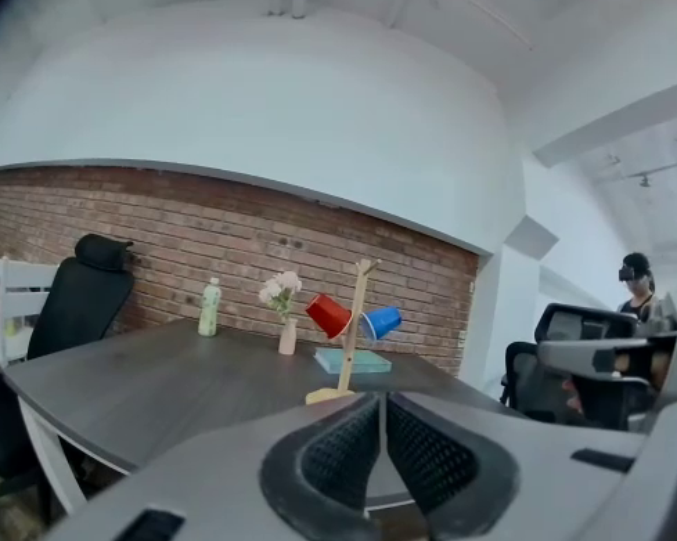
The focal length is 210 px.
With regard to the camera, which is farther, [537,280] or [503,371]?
[537,280]

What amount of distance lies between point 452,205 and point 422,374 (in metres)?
0.864

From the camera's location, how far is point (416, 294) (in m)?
1.063

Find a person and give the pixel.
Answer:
(637, 294)

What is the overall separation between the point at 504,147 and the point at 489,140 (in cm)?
16.2

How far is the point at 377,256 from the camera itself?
105.2 cm

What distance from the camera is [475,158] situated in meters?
1.045

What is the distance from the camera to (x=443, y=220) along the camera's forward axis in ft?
3.197

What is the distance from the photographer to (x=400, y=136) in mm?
980

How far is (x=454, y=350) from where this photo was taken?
1.066 m

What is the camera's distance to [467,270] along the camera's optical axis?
112.4cm

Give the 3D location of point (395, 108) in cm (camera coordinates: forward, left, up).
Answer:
(99.5, -28.1, 92.4)

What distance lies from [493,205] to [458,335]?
842 mm

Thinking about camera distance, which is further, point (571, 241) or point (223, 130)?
point (571, 241)

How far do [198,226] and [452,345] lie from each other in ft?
4.938

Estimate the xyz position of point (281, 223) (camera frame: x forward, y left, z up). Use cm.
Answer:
(100.3, 27.4, 22.6)

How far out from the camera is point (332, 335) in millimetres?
402

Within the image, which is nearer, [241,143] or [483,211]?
[241,143]
